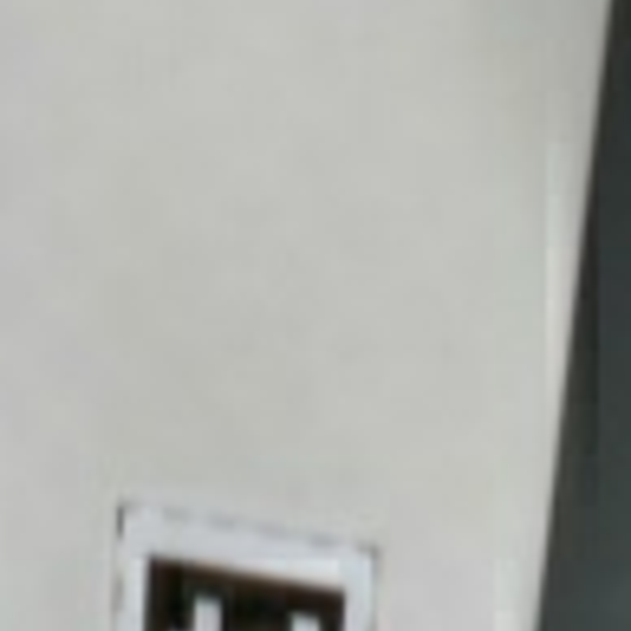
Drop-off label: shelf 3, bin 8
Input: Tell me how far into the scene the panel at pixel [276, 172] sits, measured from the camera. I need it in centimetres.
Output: Approximately 9.4cm
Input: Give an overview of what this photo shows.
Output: A blurry, plain light gray surface fills most of the view. Part of a white-bordered dark shape with light marks inside it is visible at the bottom, and a dark area with a slanted edge runs along the right side.
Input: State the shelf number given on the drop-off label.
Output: The drop-off label gives shelf 3.
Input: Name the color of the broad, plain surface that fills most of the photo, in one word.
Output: Gray
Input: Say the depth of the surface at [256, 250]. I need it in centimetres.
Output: Approximately 9.5cm
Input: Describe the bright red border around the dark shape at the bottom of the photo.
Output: The border around the dark shape is white, not red.
